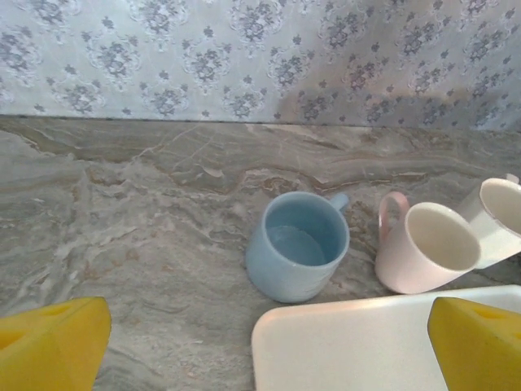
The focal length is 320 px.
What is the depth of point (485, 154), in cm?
58.8
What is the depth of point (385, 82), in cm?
50.1
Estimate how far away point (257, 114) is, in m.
0.515
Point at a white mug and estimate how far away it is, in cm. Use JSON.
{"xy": [501, 240], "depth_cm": 34.2}
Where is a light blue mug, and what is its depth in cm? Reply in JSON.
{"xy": [299, 243], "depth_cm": 40.0}
